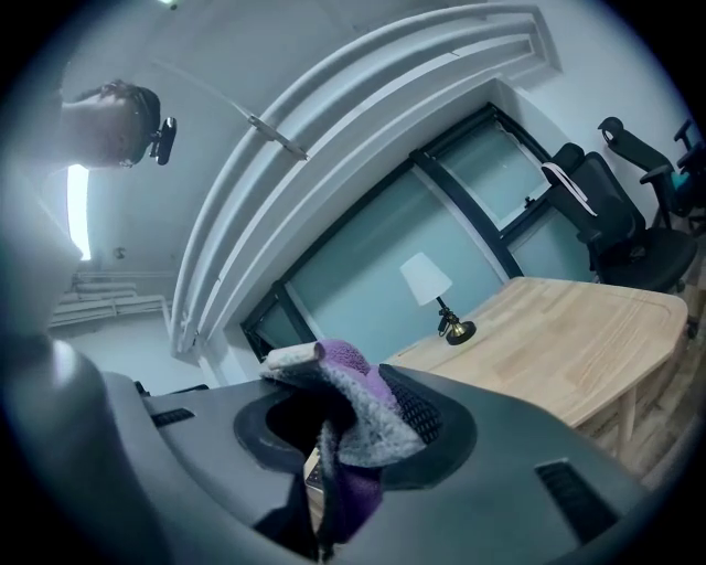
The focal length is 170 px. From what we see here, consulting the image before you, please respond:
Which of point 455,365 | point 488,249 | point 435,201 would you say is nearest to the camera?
point 455,365

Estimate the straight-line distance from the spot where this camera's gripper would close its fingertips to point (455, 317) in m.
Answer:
0.641

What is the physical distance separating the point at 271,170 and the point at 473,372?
4.184 ft

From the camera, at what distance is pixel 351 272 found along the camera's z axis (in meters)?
1.346

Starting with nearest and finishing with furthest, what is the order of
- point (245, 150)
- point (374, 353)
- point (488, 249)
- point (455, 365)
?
1. point (455, 365)
2. point (245, 150)
3. point (488, 249)
4. point (374, 353)

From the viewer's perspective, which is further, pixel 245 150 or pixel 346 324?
pixel 346 324

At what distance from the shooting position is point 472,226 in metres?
0.988

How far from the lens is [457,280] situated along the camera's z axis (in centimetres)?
106.3

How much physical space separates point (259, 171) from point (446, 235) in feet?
4.116

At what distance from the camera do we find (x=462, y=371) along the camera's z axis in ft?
1.347

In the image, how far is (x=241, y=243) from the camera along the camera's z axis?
1117mm

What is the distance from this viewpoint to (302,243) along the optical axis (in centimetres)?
128.7

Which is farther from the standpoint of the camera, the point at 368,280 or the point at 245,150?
the point at 368,280

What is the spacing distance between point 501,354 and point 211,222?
144.6 centimetres

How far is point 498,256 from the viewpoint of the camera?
903 millimetres

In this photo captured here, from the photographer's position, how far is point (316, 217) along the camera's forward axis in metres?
1.108

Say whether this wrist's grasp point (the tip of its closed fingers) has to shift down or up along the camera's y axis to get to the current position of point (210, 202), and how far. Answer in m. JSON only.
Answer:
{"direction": "up", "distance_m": 0.505}

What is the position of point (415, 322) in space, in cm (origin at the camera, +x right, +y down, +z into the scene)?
(43.5, 28.9, 119.1)

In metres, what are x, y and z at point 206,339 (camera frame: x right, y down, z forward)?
(-2.138, 0.786, 1.828)

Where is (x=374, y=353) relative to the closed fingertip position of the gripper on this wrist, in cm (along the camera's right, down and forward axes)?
(15.2, 52.9, 122.2)

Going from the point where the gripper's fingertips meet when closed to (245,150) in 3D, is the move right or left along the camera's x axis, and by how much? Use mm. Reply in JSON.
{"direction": "left", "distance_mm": 536}

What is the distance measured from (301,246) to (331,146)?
2.550 ft

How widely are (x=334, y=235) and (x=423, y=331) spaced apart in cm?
104.5

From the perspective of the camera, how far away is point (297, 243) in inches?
48.69

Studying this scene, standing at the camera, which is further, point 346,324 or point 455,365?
point 346,324

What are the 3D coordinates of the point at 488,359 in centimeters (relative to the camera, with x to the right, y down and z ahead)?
(37.0, 21.2, 37.5)

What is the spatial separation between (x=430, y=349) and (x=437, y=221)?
877 millimetres
